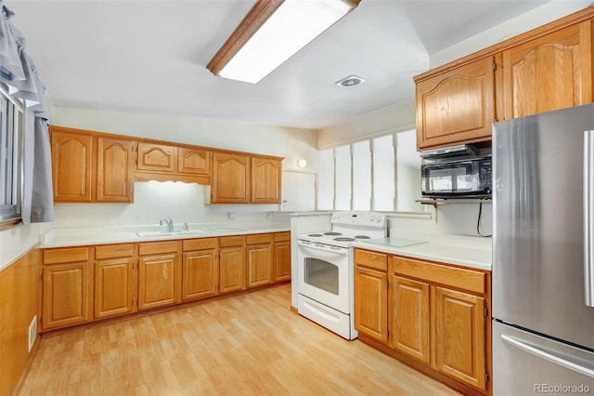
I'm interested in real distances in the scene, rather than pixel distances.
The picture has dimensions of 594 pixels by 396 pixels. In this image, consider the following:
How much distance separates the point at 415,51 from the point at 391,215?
1.56 m

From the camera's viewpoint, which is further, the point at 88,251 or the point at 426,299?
the point at 88,251

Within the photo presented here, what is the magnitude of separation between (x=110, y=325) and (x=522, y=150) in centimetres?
371

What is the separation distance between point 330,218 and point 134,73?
8.40 feet

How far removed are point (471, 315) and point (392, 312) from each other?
0.61m

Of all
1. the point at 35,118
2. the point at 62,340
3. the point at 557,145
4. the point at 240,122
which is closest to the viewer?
the point at 557,145

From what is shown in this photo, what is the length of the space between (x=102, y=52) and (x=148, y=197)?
1.88 m

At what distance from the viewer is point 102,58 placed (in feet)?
7.34

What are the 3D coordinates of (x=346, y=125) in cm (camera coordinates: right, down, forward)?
(79, -114, 436)

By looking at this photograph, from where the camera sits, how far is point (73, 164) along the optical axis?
2.89 meters

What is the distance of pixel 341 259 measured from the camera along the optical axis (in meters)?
2.55

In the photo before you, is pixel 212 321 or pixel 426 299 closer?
pixel 426 299

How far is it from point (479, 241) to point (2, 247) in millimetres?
3139

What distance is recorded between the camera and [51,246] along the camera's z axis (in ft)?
8.28

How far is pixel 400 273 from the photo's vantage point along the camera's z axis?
211cm

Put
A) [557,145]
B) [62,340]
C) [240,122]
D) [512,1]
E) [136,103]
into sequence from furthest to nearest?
[240,122] > [136,103] > [62,340] > [512,1] > [557,145]

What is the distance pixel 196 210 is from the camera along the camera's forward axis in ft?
12.9

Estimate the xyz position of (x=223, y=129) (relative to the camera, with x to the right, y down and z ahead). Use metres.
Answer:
(-1.13, -1.05, 4.21)

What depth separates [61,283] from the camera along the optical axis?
259cm

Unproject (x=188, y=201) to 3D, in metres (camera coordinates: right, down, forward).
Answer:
(-1.53, 0.05, 3.88)

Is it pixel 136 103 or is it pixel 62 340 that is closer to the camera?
pixel 62 340

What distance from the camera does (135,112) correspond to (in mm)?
3584

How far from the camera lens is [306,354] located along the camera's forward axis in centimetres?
227
